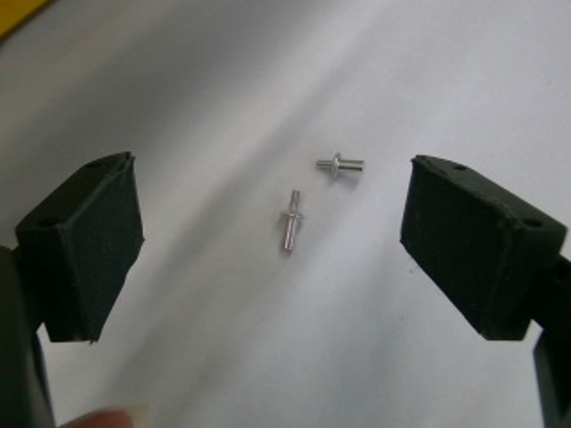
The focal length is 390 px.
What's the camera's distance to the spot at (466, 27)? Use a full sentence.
Looking through the camera, the spot at (466, 27) is about 0.175 m away.
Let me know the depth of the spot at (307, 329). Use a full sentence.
The z-distance from the camera to the spot at (307, 329) is 0.132 m.
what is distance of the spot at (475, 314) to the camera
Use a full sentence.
In camera coordinates, the spot at (475, 314) has a depth of 0.088 m.
